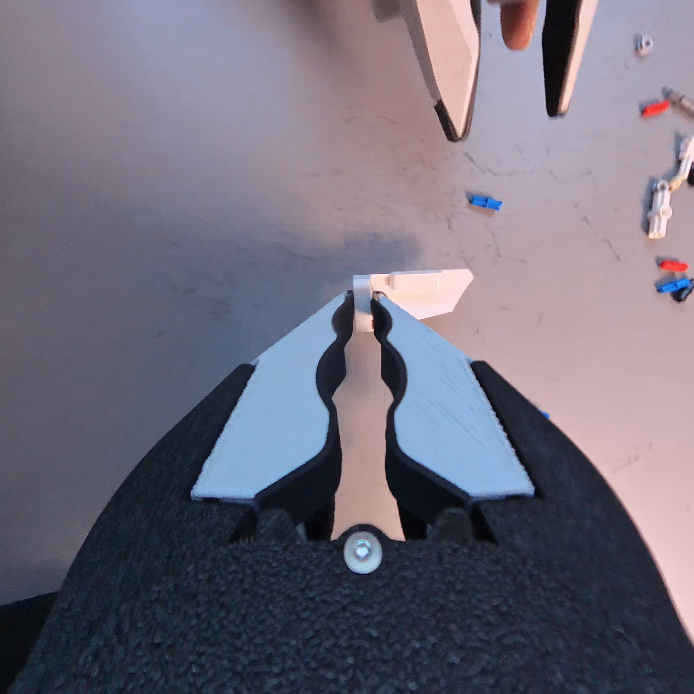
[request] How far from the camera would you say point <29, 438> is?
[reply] 16.1 centimetres
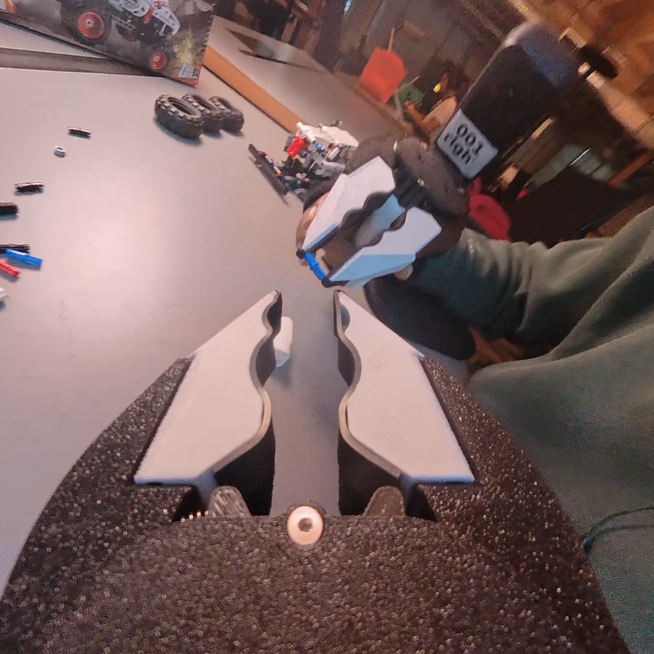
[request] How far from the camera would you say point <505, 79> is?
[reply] 18.6 centimetres
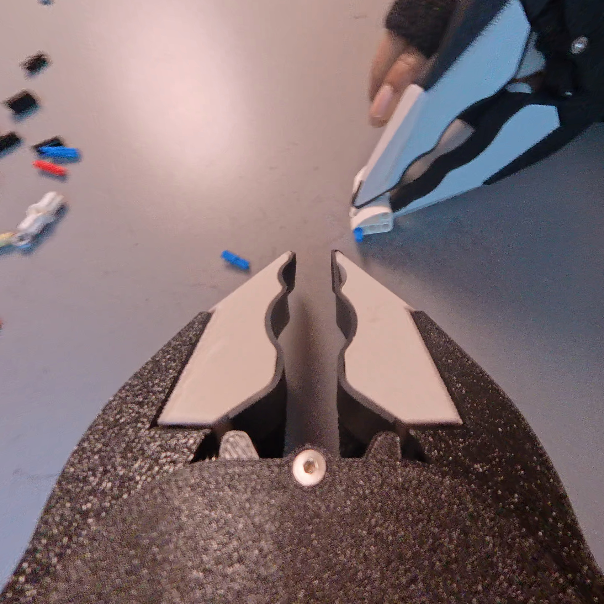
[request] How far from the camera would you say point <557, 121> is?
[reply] 13.0 centimetres
